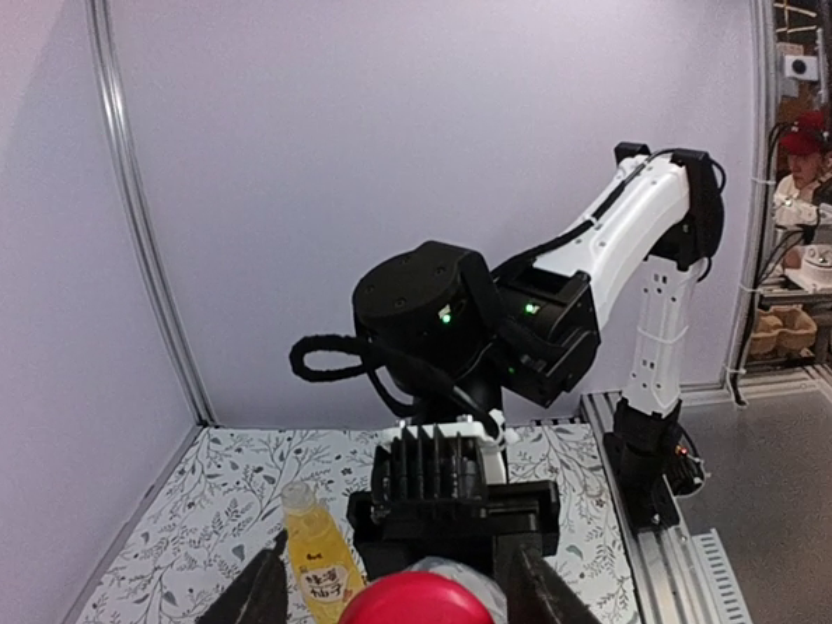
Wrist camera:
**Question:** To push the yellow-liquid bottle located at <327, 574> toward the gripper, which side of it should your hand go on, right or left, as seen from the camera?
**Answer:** left

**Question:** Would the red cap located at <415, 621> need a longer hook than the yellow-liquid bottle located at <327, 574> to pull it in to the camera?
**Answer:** no

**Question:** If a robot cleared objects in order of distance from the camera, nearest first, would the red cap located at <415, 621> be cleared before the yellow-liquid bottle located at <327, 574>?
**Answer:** yes

